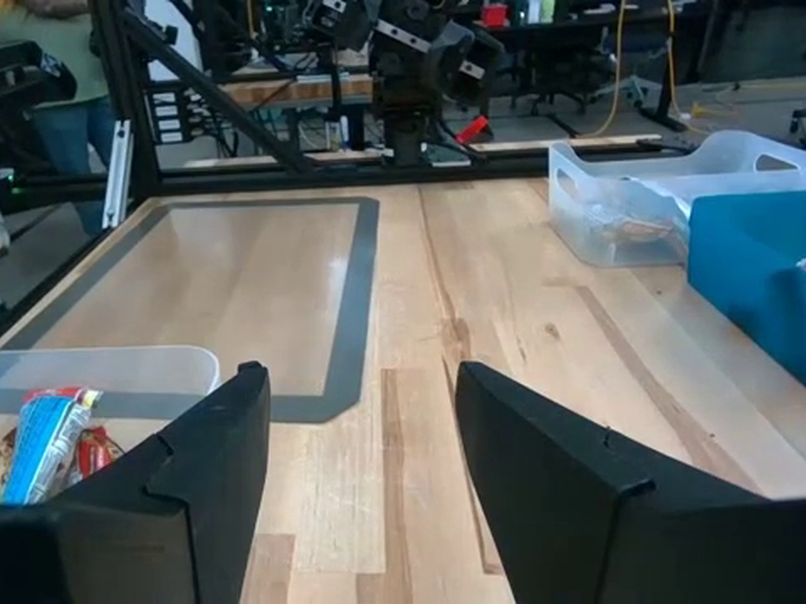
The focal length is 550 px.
The teal bin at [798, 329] sits 14 in from the gripper's fingertips.
